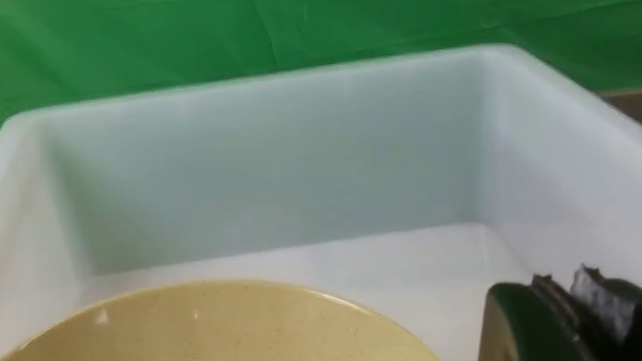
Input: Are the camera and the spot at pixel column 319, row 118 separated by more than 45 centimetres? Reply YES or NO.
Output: YES
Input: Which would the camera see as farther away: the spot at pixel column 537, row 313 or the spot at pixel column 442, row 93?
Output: The spot at pixel column 442, row 93
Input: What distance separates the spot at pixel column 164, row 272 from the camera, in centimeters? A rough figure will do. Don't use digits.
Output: Sixty-seven centimetres
